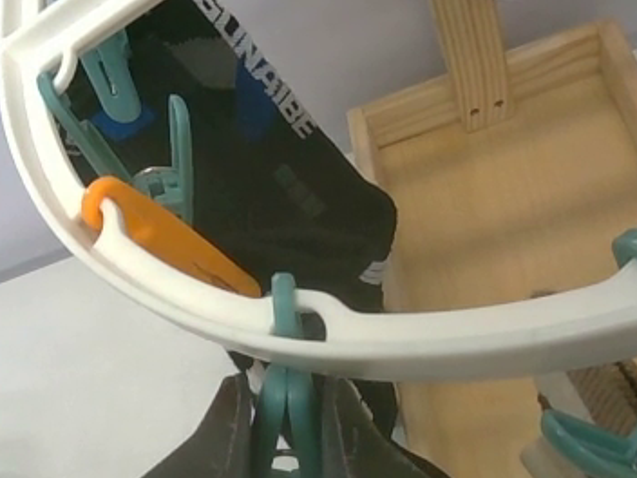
Tell me if the orange peg near (165, 239) is farther away than the teal peg near (288, 420). Return a boolean. True
From this vantage point, how far off is pixel (8, 419) (millimetres)? 705
How much is the distance from the orange peg near (165, 239) to the teal peg near (288, 420) (millimetres)? 62
Not the pixel distance, the real one: how far is pixel (109, 417) from pixel (301, 449) (millimetres)? 584
the depth at pixel (427, 391) (millimetres)? 533
At what distance from the camera does pixel (109, 417) appear (millimetres)? 657
Compute the depth of pixel (237, 305) in camera coordinates. Give it in millimetres. 133
depth of pixel (26, 464)
Give it in millimetres. 661
